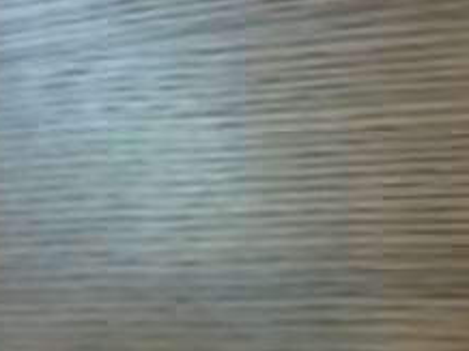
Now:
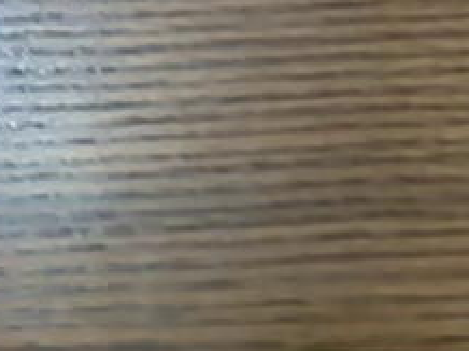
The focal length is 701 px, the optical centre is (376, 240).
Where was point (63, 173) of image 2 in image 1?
[166, 259]
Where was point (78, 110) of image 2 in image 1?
[176, 218]
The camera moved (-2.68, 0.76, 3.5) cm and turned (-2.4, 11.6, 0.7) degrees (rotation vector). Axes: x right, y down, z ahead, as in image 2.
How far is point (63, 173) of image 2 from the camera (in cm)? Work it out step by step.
In image 1: (166, 259)
Lens distortion: small
Without the rotation = (166, 259) rotated by (2.4, -11.6, -0.7) degrees = (-1, 234)
Shift in x = -1 − 63 = -64 px
Pixels from centre = -1 − 376 = -377 px
Depth = (focal length × move right − pixels from centre × move ahead) / shift = (701 × (-2.68) − (-377) × 3.5) / (-64) = (-1878.68 − (-1319.5)) / (-64) = -559.18 / (-64) = 8.7 cm
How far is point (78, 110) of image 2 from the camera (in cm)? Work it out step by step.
In image 1: (176, 218)
Lens distortion: small
Without the rotation = (176, 218) rotated by (2.4, -11.6, -0.7) degrees = (10, 189)
Shift in y = 189 − 110 = 79 px
Pixels from centre = 189 − 240 = -51 px
Depth = (focal length × move down − pixels from centre × move ahead) / shift = (701 × 0.76 − (-51) × 3.5) / 79 = (532.76 − (-178.5)) / 79 = 711.26 / 79 = 9.0 cm
